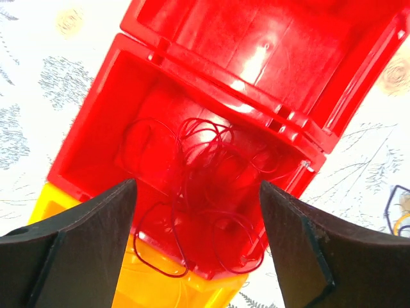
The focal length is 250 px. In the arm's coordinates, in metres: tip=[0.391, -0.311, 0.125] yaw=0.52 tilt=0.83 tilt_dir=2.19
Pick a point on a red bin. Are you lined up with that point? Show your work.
Red bin: pixel (211, 38)
Going straight down, the gripper lands at: (209, 169)
Gap right in the image ≈ 0.001 m
Gap up in the image ≈ 0.121 m
Image right, in the arm's axes = (cos(yaw), sin(yaw)) = (cos(0.52), sin(0.52)) = (0.868, 0.497)
Image up, in the arm's axes = (-sin(yaw), cos(yaw)) = (-0.497, 0.868)
Move = gap right × image right + gap up × image up = 0.001 × (0.868, 0.497) + 0.121 × (-0.497, 0.868) = (-0.059, 0.106) m
Goal = tip + move = (0.391, -0.311) + (-0.059, 0.106) = (0.332, -0.205) m
Length of the move = √((-0.059)² + 0.106²) = 0.121 m
Lined up (within 0.02 m)? 0.121 ≥ 0.02, so no
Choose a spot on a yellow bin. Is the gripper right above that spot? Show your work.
Yellow bin: pixel (161, 289)
Going straight down, the gripper lands at: (209, 169)
Gap right in the image ≈ -0.051 m
Gap up in the image ≈ -0.129 m
Image right, in the arm's axes = (cos(yaw), sin(yaw)) = (cos(0.52), sin(0.52)) = (0.868, 0.497)
Image up, in the arm's axes = (-sin(yaw), cos(yaw)) = (-0.497, 0.868)
Move = gap right × image right + gap up × image up = -0.051 × (0.868, 0.497) + (-0.129) × (-0.497, 0.868) = (0.020, -0.137) m
Goal = tip + move = (0.391, -0.311) + (0.020, -0.137) = (0.411, -0.448) m
Length of the move = √(0.020² + (-0.137)²) = 0.138 m
Lined up (within 0.02 m)? 0.138 ≥ 0.02, so no
